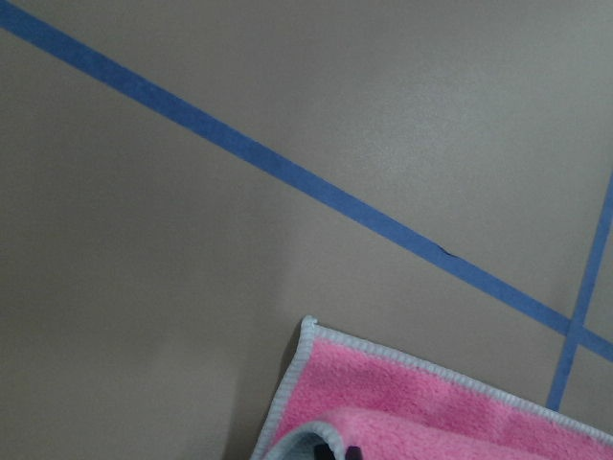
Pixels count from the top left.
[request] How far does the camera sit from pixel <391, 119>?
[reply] Approximately 8.7 inches.
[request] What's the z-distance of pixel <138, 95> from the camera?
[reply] Approximately 7.2 inches.
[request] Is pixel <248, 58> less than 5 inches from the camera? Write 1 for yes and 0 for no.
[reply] 0
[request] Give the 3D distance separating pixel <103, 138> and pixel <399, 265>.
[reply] Approximately 5.6 inches.
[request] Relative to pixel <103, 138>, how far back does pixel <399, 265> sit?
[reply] Approximately 1.6 inches.
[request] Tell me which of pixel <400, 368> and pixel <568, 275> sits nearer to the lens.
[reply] Pixel <400, 368>.
